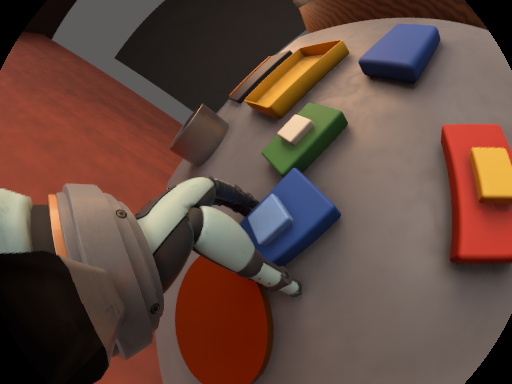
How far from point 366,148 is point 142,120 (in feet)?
4.98

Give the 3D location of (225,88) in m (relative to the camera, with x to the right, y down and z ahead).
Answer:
(-0.984, -3.340, 4.759)

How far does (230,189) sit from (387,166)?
0.423 feet

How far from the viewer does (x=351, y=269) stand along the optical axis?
3.69 inches

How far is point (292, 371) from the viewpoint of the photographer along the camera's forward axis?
0.243 feet

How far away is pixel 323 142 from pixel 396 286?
136 millimetres

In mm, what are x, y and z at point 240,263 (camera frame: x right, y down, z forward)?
(-8, 36, 82)

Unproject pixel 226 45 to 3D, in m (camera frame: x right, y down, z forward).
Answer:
(-0.923, -4.582, 3.903)

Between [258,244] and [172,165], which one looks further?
[172,165]

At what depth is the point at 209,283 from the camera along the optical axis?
174 millimetres

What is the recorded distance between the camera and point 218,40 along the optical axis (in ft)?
12.23

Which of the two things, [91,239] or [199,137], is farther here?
[199,137]

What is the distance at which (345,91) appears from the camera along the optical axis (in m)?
0.17

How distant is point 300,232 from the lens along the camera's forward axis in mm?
115

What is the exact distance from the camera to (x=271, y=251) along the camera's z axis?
0.408ft

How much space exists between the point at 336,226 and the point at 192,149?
35.5cm

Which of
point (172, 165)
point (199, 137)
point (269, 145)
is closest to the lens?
point (269, 145)

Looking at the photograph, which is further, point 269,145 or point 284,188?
point 269,145

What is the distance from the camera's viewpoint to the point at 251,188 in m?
0.22

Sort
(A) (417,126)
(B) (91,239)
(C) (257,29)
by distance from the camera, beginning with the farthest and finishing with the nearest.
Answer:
(C) (257,29), (A) (417,126), (B) (91,239)

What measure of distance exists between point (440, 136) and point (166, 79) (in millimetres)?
5940

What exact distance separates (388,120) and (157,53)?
240.28 inches

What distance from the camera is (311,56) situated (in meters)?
0.29
